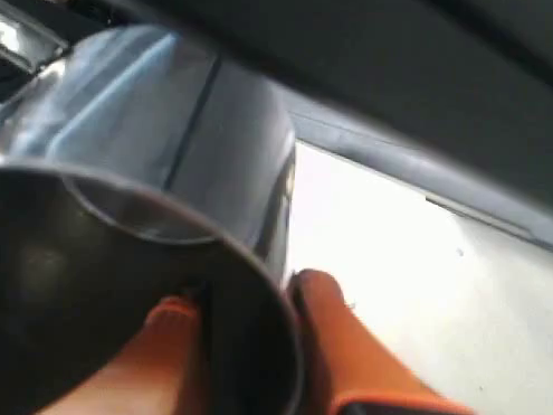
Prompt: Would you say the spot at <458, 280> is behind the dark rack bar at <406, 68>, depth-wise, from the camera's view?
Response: Yep

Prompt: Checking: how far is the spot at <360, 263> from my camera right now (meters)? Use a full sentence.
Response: Measured from the camera, the spot at <360, 263> is 0.421 m away.

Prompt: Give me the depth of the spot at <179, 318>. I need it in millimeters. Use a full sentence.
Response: From where the picture was taken, the spot at <179, 318> is about 94 mm away.

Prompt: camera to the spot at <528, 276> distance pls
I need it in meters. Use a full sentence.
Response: In camera coordinates, the spot at <528, 276> has a depth of 0.302 m.

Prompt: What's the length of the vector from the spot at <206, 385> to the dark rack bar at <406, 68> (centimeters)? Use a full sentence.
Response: The Euclidean distance from the spot at <206, 385> to the dark rack bar at <406, 68> measures 8.1 cm.

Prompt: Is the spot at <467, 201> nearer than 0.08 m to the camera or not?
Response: Nope

